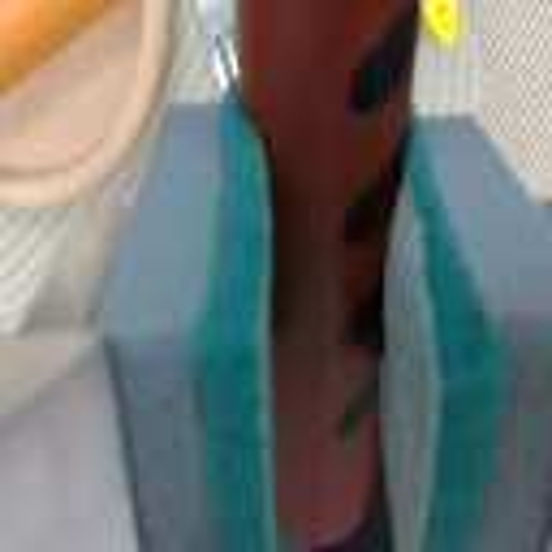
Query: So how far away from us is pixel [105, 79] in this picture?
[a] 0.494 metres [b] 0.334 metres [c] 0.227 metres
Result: [c] 0.227 metres
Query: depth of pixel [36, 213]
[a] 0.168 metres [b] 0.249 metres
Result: [b] 0.249 metres
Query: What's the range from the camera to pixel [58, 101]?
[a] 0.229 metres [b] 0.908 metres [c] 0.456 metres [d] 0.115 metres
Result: [a] 0.229 metres
